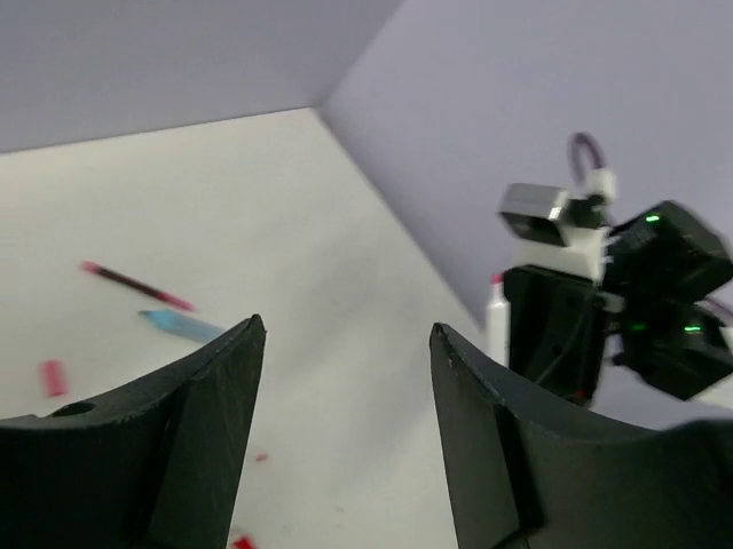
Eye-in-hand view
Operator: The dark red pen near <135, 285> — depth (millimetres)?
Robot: About 472mm.
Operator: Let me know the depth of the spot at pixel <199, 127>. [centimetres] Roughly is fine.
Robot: About 65cm.
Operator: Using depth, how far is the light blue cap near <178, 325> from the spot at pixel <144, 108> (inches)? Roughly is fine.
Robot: About 11in.
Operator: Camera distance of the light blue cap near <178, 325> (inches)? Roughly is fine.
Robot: About 19in.
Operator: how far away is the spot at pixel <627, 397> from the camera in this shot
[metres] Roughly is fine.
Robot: About 0.82m.
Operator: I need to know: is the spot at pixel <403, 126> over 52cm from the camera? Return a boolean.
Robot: True
